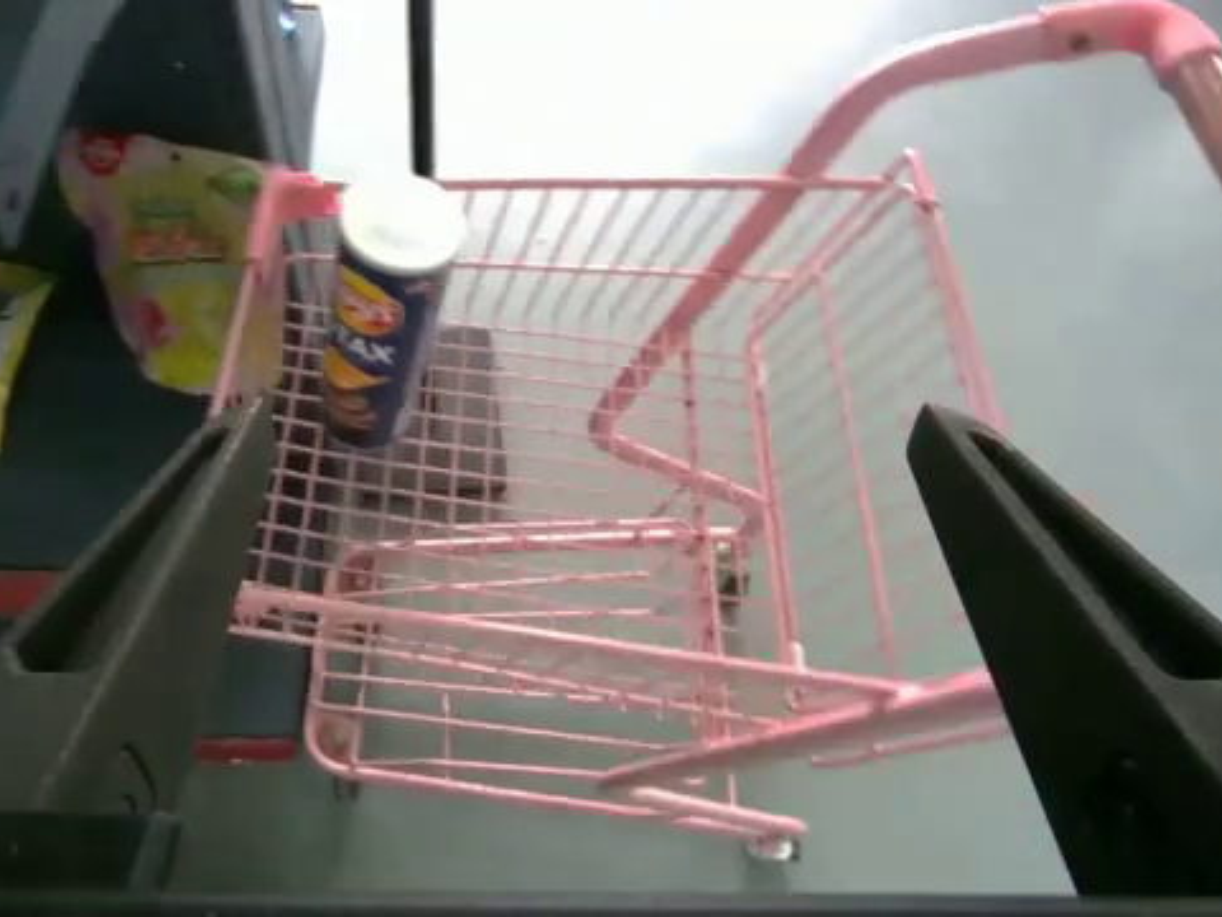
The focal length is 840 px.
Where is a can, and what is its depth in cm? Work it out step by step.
Pixel: (400, 212)
Edge pixels: (331, 305), (437, 318)
Size in pixels = √((437 - 331)² + (318 - 305)²) = 107 px
Real size ≈ 6.1 cm
Distance from the camera = focal length × real size / size in pixels = 840 × 6.1 / 107 = 47.9 cm
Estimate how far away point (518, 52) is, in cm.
175.0
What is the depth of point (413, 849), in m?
1.05
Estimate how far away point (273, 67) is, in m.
0.64
